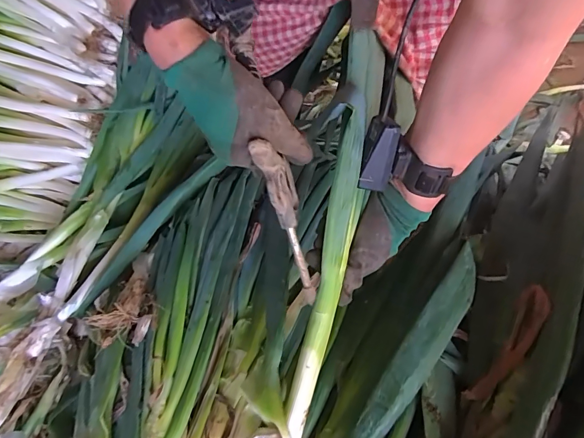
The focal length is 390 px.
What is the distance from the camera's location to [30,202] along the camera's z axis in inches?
40.22

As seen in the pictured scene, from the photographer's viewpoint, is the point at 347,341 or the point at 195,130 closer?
the point at 347,341

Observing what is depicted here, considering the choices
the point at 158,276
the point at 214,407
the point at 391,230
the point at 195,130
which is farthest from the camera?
the point at 195,130

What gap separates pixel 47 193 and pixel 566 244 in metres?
1.136

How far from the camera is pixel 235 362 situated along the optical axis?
0.493 meters

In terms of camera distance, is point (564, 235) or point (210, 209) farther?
point (210, 209)

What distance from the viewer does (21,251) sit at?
1.044 m

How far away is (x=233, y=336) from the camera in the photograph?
50.9 cm

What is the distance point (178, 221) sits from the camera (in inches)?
24.55

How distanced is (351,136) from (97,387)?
1.462ft

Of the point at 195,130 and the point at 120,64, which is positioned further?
the point at 120,64

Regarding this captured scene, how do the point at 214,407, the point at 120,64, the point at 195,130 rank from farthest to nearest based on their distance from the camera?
1. the point at 120,64
2. the point at 195,130
3. the point at 214,407

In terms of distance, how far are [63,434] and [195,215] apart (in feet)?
1.224

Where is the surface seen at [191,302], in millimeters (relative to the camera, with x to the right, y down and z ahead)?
(-138, 114, 531)

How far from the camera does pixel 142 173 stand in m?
0.779

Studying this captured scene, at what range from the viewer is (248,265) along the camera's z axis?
56.1cm

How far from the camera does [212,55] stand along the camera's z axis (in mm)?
310

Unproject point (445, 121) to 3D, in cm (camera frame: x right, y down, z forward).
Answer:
(12.6, -8.0, 32.0)

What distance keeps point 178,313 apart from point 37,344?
31.1 centimetres

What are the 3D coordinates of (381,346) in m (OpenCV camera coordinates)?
(0.102, 0.147, 0.444)

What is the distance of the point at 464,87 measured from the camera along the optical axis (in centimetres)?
29.7

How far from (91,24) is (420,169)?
899mm

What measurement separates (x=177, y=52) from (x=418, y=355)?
36.5 cm
